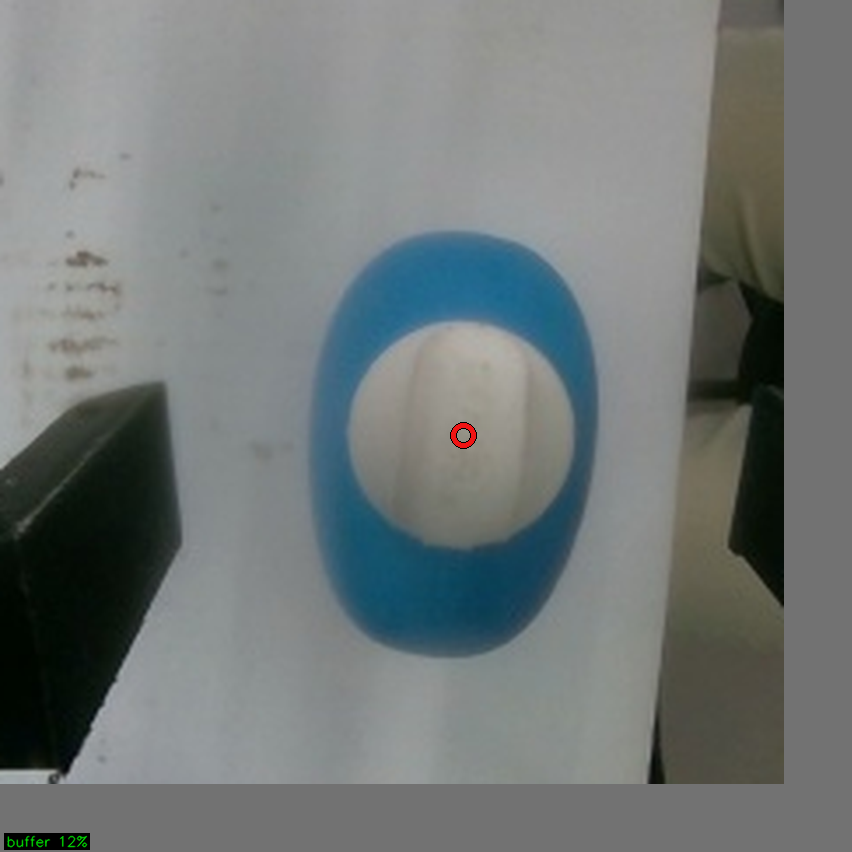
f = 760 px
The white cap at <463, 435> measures 0.032 m across.
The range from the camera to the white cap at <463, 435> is 0.102 m.
